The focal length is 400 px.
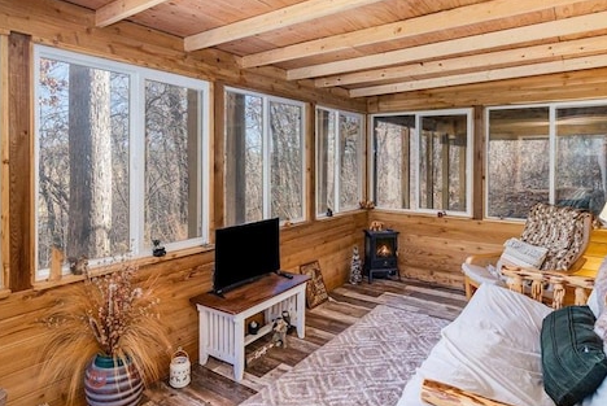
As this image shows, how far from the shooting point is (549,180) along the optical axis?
4.67 meters

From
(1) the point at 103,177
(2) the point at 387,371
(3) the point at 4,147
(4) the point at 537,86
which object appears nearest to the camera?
(3) the point at 4,147

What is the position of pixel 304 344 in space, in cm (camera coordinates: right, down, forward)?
(0, 125, 351)

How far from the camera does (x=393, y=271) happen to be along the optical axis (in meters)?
5.35

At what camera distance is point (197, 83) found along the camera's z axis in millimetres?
3167

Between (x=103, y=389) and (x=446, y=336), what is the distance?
6.56ft

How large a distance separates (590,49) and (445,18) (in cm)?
148

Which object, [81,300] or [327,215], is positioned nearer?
[81,300]

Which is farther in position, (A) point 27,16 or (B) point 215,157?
(B) point 215,157

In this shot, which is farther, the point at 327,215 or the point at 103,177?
the point at 327,215

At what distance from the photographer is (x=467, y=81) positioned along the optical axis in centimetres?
419

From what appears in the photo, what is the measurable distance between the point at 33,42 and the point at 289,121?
2.59m

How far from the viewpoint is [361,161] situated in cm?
574

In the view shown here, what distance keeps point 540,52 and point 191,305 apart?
3.46 meters

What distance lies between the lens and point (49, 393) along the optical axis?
88.5 inches

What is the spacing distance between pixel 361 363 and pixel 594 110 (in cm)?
371

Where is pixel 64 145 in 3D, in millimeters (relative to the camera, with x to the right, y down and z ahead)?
(-1479, -353, 2366)

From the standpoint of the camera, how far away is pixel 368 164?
5777 mm

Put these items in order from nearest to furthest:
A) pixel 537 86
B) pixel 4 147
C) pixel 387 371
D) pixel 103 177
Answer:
pixel 4 147
pixel 103 177
pixel 387 371
pixel 537 86

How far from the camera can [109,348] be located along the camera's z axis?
2.27 m

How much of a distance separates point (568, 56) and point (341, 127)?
8.26 ft

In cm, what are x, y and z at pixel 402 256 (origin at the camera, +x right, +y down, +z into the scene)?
(136, 73, 557)

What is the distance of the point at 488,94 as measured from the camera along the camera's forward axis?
4878mm
